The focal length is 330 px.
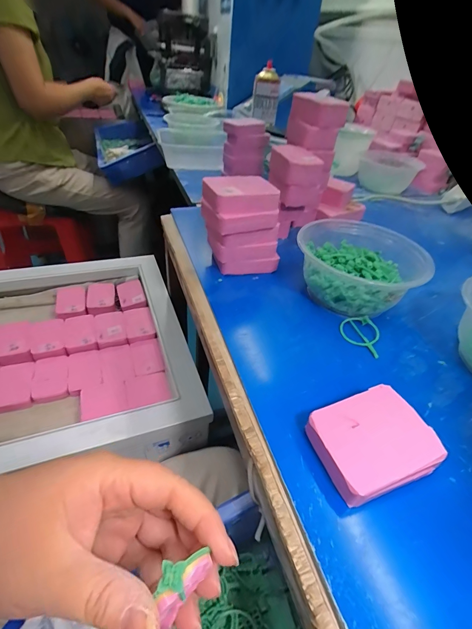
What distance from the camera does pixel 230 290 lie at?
365mm

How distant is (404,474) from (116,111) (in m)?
1.769

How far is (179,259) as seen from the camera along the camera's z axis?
1.325 feet

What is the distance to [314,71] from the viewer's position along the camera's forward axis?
106.4cm

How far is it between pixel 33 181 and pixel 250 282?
987 millimetres

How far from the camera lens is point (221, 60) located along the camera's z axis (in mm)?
1017

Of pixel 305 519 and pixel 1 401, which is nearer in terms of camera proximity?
pixel 305 519

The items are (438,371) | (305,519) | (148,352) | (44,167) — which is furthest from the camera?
(44,167)

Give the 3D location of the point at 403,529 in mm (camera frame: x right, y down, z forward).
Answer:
(99, 127, 193)

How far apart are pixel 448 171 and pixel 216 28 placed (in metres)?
0.842

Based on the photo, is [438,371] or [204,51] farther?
[204,51]

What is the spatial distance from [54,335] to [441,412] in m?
0.512

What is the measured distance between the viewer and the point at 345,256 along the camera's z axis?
1.129ft

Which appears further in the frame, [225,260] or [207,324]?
[225,260]

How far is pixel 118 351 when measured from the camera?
0.516 m

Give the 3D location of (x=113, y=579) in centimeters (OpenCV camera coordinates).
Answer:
(-4.8, 10.4, 12.8)

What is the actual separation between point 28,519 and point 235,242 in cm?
28.4

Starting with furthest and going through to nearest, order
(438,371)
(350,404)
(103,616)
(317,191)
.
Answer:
(317,191) > (438,371) > (350,404) > (103,616)

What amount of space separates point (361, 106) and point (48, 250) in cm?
123.3

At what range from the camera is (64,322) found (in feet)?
1.748

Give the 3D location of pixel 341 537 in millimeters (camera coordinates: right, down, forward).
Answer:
(60, 127, 185)

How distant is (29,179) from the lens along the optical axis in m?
1.005

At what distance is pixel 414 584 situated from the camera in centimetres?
17.4
